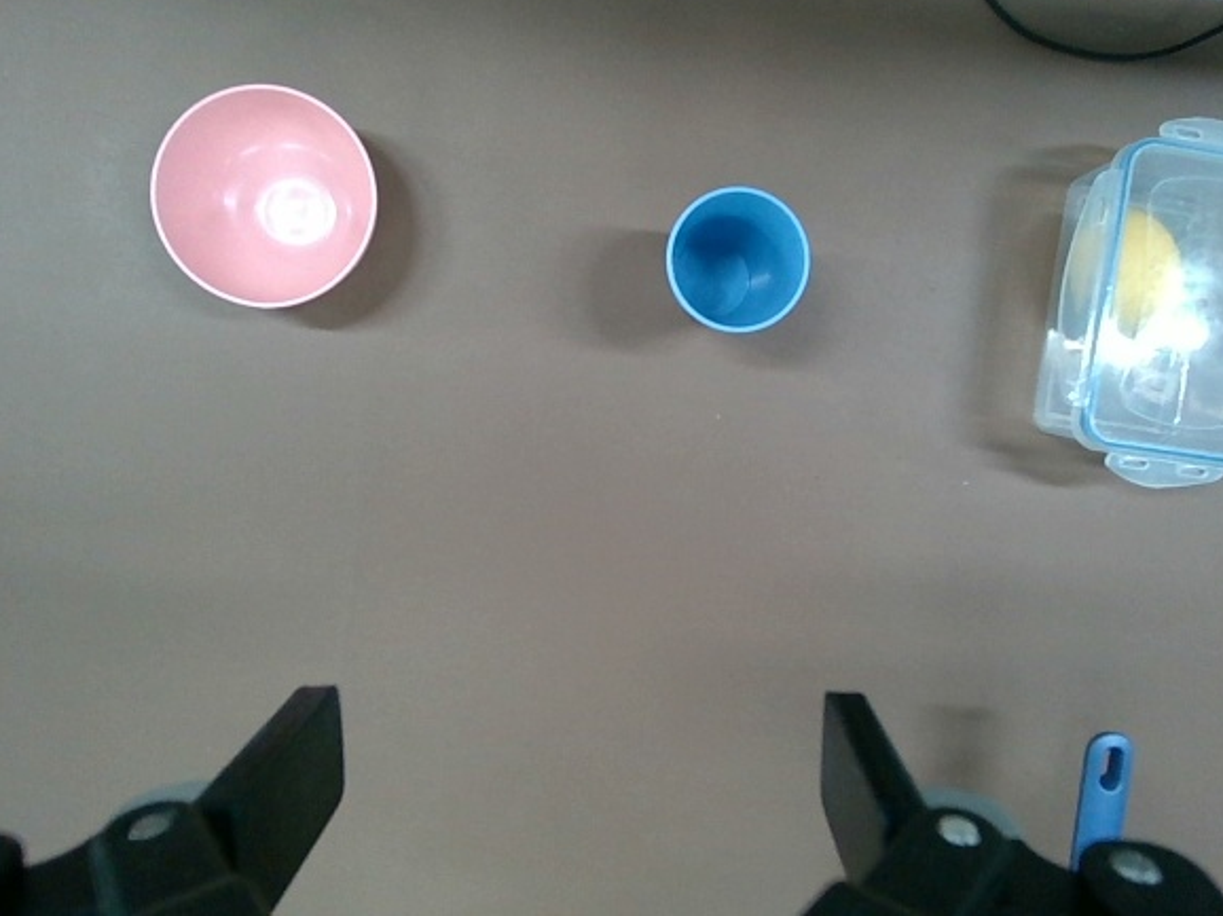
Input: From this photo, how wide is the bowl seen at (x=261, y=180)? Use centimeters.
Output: 13.4 centimeters
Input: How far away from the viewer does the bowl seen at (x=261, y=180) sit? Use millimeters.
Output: 540 millimeters
